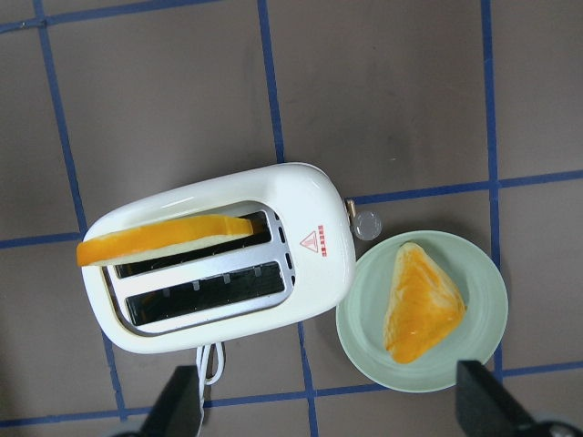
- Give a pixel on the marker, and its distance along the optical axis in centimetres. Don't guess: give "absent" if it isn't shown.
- absent
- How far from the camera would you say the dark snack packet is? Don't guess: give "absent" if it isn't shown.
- absent
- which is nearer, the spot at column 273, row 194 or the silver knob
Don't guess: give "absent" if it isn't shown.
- The spot at column 273, row 194
